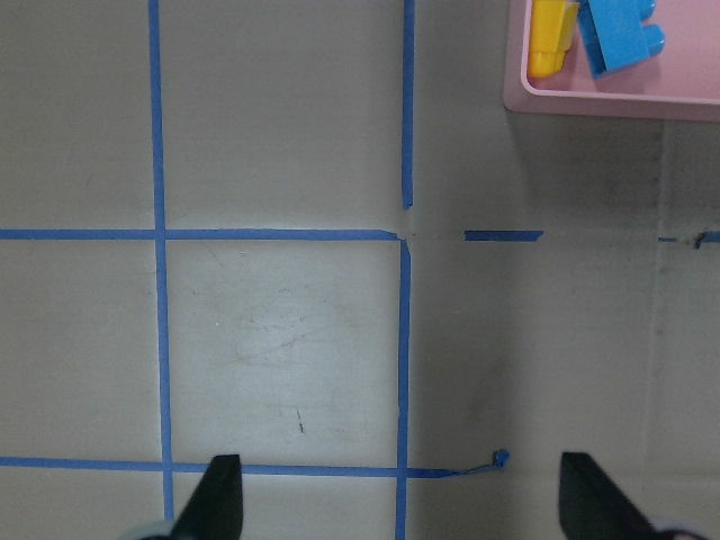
Comparing how far the yellow block at column 548, row 39 and pixel column 146, row 420 are from the camera, the farther is pixel column 146, row 420.
Pixel column 560, row 426 is at a depth of 517mm.
The z-distance from the camera to pixel column 485, row 359 is 514mm.
